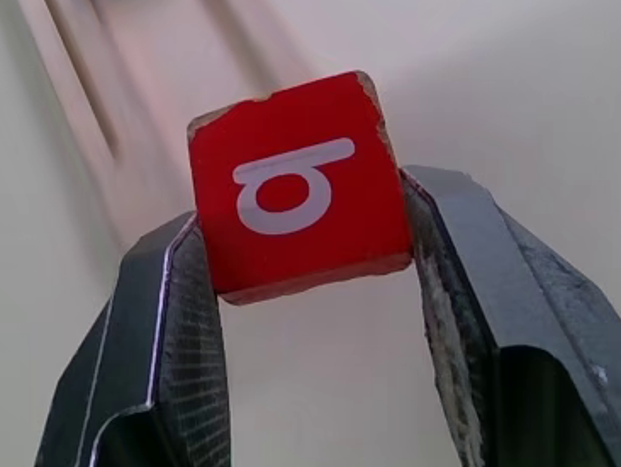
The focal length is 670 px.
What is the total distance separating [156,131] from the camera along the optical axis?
179mm

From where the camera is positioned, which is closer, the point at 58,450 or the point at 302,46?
the point at 58,450

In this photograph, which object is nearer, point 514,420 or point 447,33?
point 514,420

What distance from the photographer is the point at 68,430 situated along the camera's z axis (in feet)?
0.20

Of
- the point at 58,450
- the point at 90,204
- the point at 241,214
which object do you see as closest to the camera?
the point at 58,450

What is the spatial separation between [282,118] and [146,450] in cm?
5.9

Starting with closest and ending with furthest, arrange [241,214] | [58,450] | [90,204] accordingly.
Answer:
[58,450], [241,214], [90,204]

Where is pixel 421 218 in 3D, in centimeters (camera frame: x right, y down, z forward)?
(1.4, -0.2, 8.8)

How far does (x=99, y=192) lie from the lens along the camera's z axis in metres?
0.17

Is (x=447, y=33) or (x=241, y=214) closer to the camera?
(x=241, y=214)

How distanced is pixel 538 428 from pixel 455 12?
0.491 feet

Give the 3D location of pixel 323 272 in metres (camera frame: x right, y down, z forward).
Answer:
(0.002, 0.005, 0.097)

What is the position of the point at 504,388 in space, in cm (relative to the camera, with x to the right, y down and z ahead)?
(1.8, 1.4, 6.5)

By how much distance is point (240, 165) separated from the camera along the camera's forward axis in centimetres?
10.5

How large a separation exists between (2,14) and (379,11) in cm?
11.6

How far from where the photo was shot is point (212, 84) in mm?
185

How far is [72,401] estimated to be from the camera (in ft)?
0.21

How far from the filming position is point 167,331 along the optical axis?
0.232ft

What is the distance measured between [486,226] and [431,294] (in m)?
0.01

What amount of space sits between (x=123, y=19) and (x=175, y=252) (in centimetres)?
13.1

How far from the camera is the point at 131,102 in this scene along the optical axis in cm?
18.2

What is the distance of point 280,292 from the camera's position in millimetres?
101

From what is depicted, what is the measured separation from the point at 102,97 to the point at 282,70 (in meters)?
0.05
